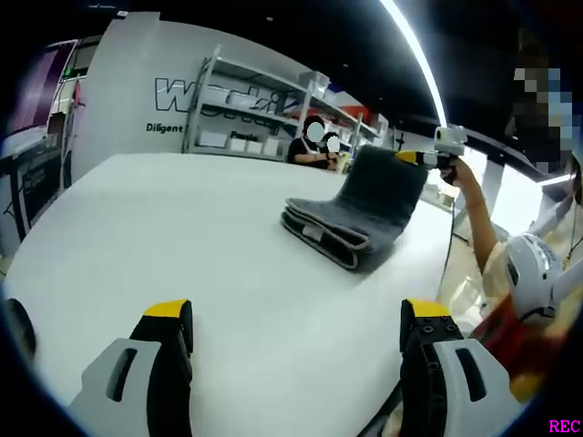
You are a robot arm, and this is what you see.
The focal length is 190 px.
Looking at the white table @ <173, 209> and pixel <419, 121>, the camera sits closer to the white table @ <173, 209>.
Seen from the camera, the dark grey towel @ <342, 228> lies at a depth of 0.24 m.
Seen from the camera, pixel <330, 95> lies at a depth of 2.81 m.
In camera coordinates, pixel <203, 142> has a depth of 2.13 m.
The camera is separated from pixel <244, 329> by 0.12 m.
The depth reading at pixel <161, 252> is 0.17 m.
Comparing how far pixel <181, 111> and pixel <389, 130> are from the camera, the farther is pixel <389, 130>.
